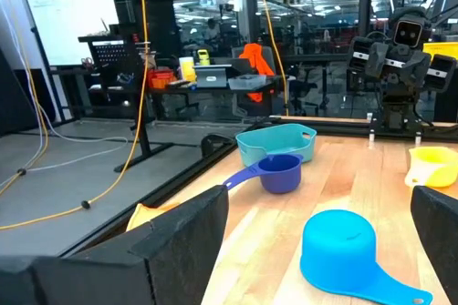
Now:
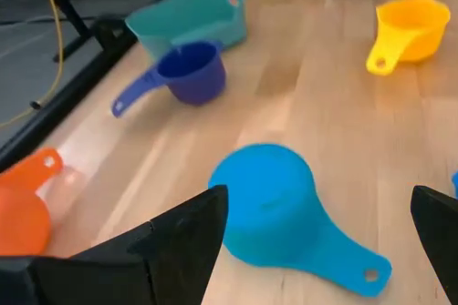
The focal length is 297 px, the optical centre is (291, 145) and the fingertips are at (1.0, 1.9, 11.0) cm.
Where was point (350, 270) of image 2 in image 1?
[402, 299]
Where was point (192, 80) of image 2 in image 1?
[282, 175]
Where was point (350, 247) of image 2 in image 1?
[401, 285]
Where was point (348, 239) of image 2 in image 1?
[398, 282]
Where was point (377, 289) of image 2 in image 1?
out of view
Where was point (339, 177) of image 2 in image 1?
[388, 247]
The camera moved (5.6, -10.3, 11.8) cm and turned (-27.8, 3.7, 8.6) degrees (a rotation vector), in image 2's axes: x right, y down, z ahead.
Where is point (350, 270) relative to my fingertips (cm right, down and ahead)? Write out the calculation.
Same point in image 1: (402, 299)
Lens distortion: small
With the camera's turn undone = (402, 299) rotated by (27.8, -3.7, -8.6) degrees = (379, 128)
Shift in y = 128 - 270 = -142 px
Pixels from centre = 128 - 145 = -17 px
Depth = (focal length * move down - pixels from centre * move ahead) / shift = (297 * (-10.3) - (-17) * 11.8) / (-142) = (-3059.1 - (-200.6)) / (-142) = -2858.5 / (-142) = 20.1 cm
Right of the camera = (x - centre x) * depth / focal length = (350 - 291) * 20.1 / 297 = 4.0 cm
Down from the camera = (y - centre y) * depth / focal length = (270 - 145) * 20.1 / 297 = 8.5 cm
From the fingertips = (right, down, depth) - fingertips = (4.0, 8.5, 20.1) - (1.0, 1.9, 11.0) = (3.0, 6.6, 9.1) cm
Between the fingers? no
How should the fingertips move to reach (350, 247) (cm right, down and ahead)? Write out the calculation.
Same point in image 1: (401, 285)
Lens distortion: small
With the camera's turn undone = (401, 285) rotated by (27.8, -3.7, -8.6) degrees = (379, 117)
Shift in y = 117 - 247 = -130 px
Pixels from centre = 117 - 145 = -28 px
Depth = (focal length * move down - pixels from centre * move ahead) / shift = (297 * (-10.3) - (-28) * 11.8) / (-130) = (-3059.1 - (-330.4)) / (-130) = -2728.7 / (-130) = 21.0 cm
Right of the camera: about 4.3 cm
Down from the camera: about 7.3 cm
From the fingertips = (right, down, depth) - fingertips = (4.3, 7.3, 21.0) - (1.0, 1.9, 11.0) = (3.3, 5.4, 10.0) cm
Between the fingers? no
